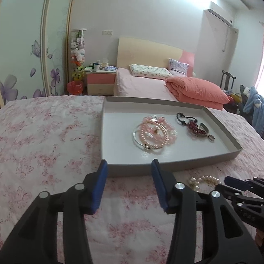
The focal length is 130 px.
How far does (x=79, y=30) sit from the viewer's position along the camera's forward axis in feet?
4.384

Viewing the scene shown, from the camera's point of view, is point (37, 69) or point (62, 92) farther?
point (62, 92)

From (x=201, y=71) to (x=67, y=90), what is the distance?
2.675m

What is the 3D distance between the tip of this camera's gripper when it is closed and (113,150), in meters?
0.093

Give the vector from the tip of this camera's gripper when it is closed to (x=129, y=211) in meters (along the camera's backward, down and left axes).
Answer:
(-0.010, 0.069, 0.001)

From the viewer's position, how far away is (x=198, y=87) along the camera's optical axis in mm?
1125

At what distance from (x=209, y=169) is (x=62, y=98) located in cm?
44.6

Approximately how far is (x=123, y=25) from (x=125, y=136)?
218.9 centimetres

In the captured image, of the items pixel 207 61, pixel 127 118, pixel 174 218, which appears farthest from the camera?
pixel 207 61

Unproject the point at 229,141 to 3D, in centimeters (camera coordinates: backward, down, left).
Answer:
(-26.5, 2.7, -26.8)

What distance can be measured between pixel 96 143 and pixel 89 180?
0.146 metres

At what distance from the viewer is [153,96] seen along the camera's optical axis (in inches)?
47.86

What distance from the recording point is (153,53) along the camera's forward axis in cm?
184.5

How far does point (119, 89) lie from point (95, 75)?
66.3 centimetres

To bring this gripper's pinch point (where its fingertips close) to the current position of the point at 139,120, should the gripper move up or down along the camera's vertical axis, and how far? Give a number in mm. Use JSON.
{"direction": "up", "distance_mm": 64}

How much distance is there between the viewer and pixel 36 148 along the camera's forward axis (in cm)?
18.9

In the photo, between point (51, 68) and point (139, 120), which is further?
point (51, 68)

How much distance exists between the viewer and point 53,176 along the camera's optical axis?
15.7 centimetres

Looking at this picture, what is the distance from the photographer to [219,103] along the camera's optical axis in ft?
3.938

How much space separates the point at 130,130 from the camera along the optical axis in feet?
0.878

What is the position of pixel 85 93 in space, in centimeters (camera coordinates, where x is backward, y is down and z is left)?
(-195.3, -66.0, 78.4)

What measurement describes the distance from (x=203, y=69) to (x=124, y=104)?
9.126 feet

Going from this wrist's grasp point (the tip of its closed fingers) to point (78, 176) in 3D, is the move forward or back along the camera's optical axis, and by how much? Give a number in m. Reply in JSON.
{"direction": "forward", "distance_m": 0.038}

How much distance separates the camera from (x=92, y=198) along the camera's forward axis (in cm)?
6.9

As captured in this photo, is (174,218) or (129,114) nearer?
(174,218)

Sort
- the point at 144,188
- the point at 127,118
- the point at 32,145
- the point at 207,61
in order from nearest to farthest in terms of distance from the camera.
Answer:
the point at 144,188 → the point at 32,145 → the point at 127,118 → the point at 207,61

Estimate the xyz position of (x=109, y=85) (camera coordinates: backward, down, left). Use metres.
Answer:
(-1.846, -0.726, 0.350)
